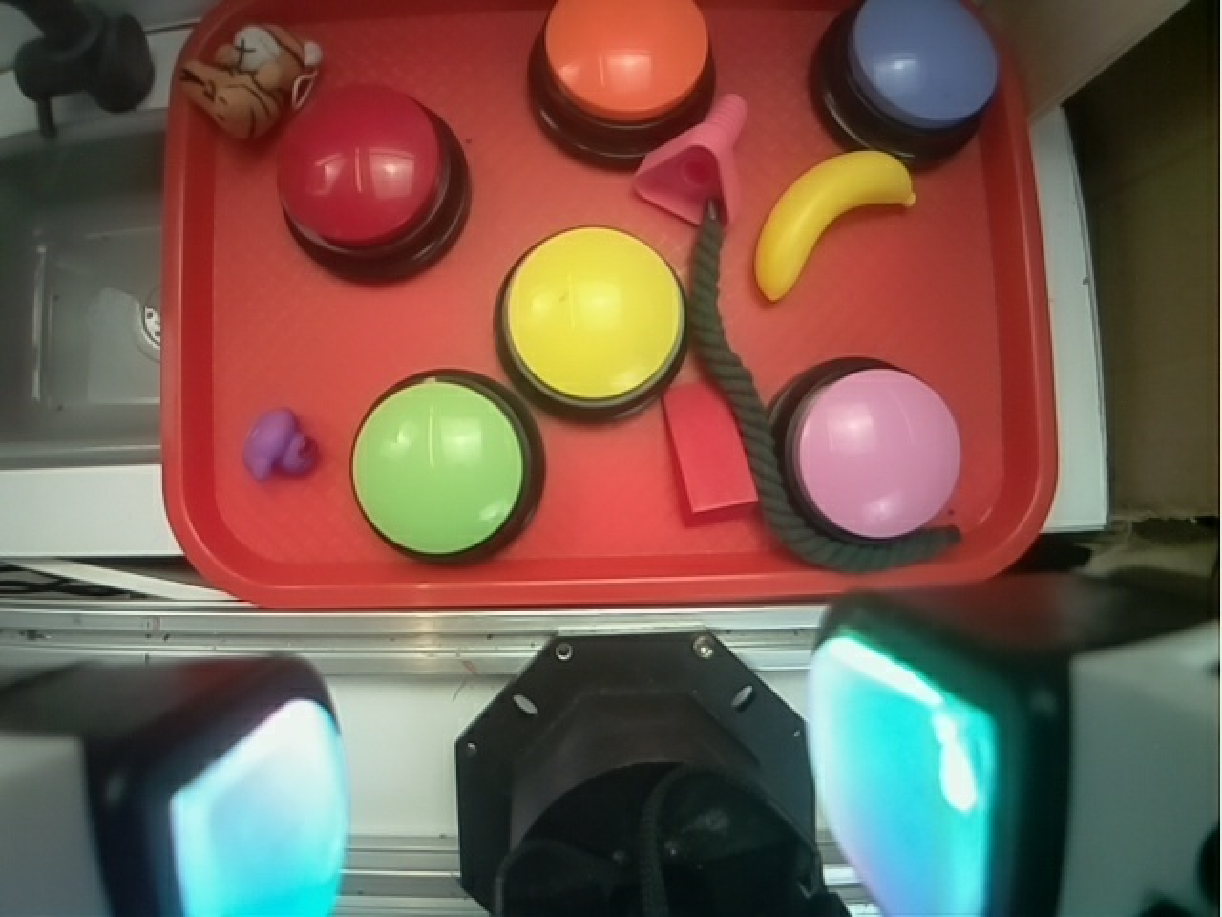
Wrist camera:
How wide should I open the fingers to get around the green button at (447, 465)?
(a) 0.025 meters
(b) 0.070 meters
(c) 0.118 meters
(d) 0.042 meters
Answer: b
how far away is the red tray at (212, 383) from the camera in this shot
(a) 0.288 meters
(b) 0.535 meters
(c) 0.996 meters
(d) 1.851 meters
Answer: a
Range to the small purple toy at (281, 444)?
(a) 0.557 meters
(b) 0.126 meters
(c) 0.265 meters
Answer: c
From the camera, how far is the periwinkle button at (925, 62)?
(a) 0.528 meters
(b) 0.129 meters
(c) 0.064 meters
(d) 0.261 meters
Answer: d
